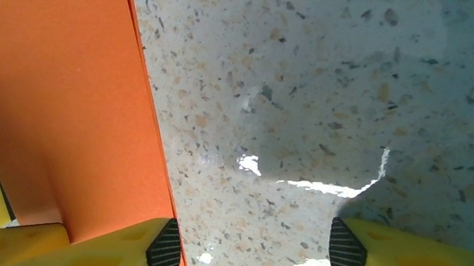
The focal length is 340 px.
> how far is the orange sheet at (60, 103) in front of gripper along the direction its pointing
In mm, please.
The orange sheet at (60, 103) is 47 millimetres ahead.
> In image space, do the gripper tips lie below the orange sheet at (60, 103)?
Yes.
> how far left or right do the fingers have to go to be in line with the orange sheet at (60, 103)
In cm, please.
Roughly 7.2 centimetres left.
